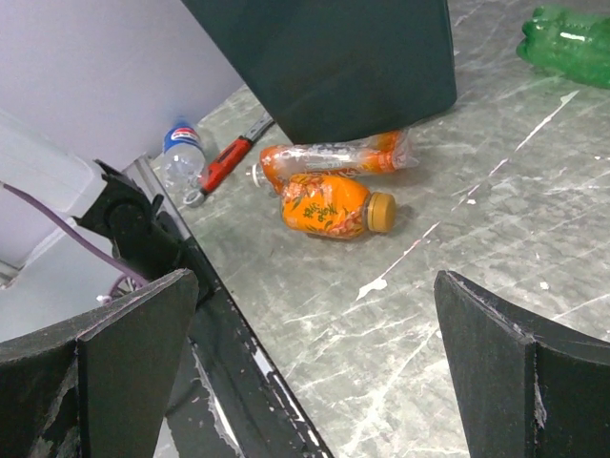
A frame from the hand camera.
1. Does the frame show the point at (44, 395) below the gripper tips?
yes
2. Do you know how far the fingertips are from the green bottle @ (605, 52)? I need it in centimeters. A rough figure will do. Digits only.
43
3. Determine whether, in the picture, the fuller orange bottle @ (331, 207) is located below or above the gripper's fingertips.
above
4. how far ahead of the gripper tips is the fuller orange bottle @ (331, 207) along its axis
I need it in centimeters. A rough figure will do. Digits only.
21
